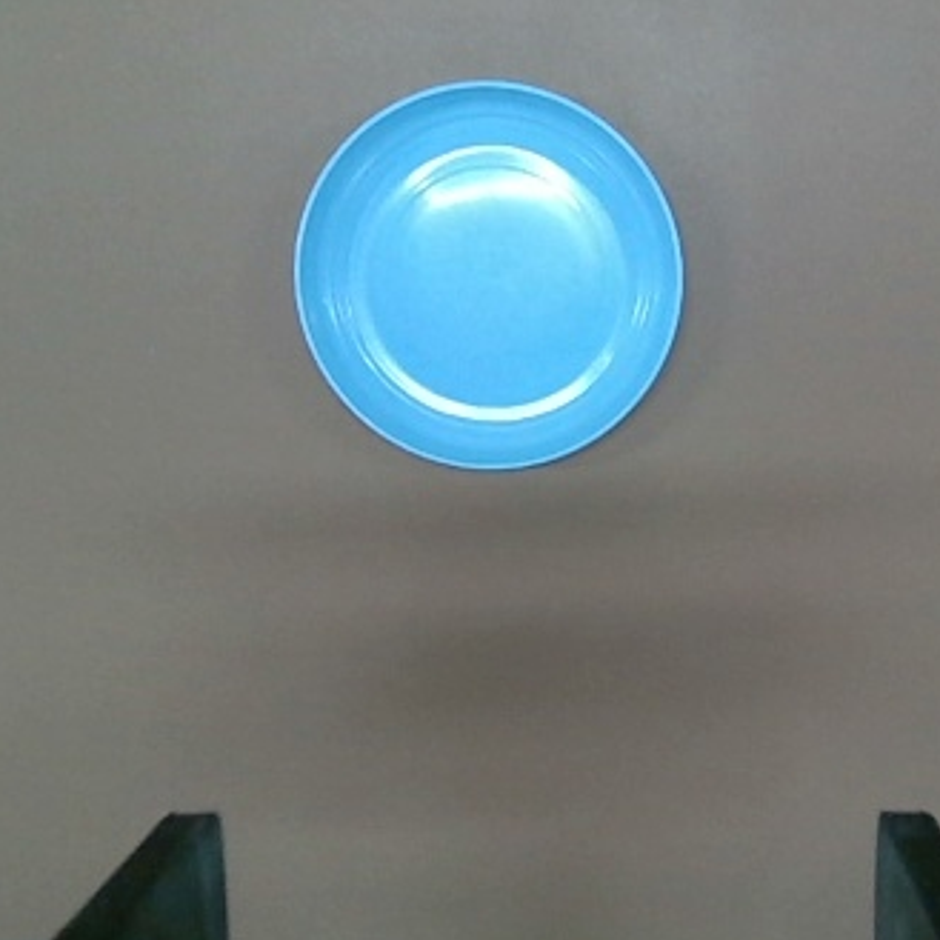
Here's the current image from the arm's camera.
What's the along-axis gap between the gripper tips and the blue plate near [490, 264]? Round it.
Looks like 17 inches.

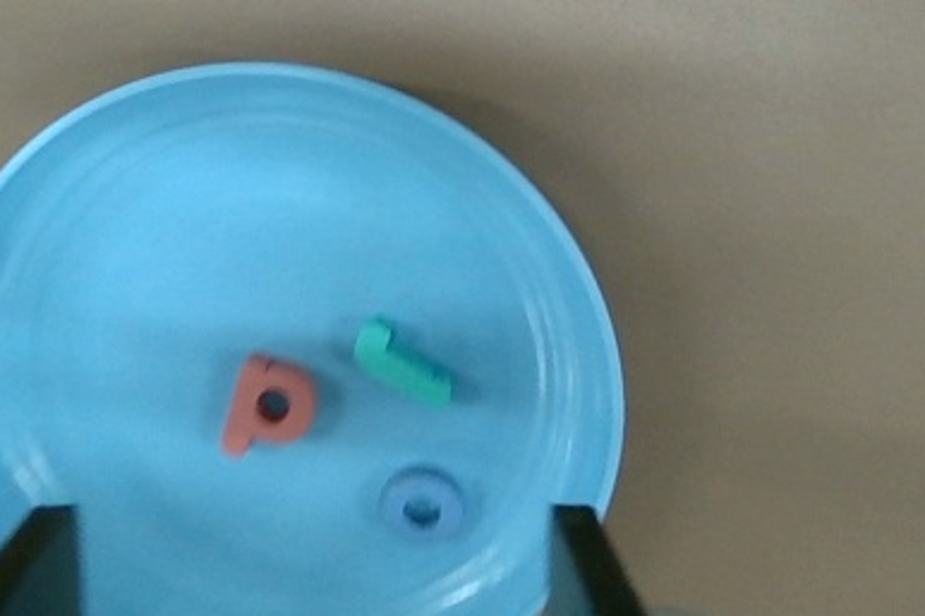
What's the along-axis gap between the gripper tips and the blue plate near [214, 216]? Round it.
Looks like 4 inches.

